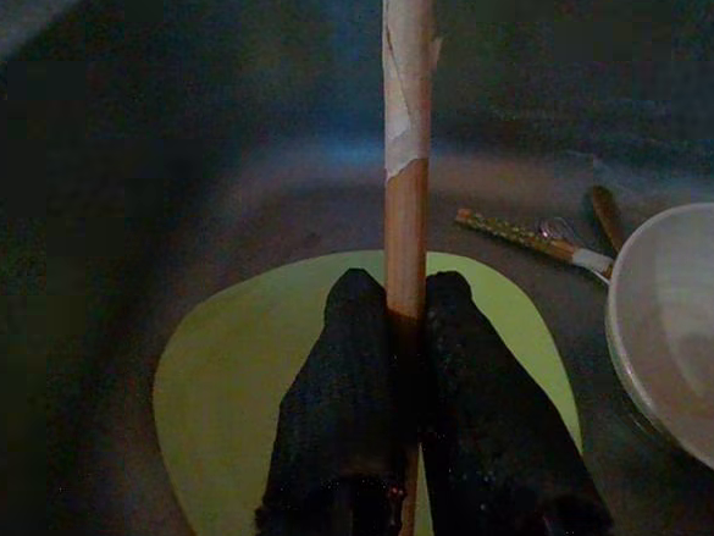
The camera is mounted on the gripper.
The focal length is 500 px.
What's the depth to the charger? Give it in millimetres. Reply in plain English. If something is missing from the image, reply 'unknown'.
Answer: unknown
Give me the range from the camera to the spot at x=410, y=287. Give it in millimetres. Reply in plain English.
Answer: The distance between the lens and the spot at x=410, y=287 is 82 millimetres.
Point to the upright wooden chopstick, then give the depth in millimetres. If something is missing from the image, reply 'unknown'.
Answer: x=407, y=141, 82 millimetres
